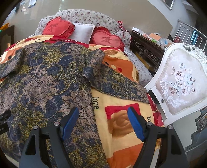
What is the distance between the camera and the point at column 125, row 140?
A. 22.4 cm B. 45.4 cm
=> A. 22.4 cm
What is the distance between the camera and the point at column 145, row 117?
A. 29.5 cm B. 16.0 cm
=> A. 29.5 cm
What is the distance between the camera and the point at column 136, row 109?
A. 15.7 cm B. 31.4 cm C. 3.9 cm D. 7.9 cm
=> B. 31.4 cm
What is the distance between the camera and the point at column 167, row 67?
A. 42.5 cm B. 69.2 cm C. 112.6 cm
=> A. 42.5 cm
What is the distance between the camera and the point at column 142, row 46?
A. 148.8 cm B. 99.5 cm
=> B. 99.5 cm
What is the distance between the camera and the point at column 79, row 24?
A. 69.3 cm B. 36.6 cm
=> A. 69.3 cm
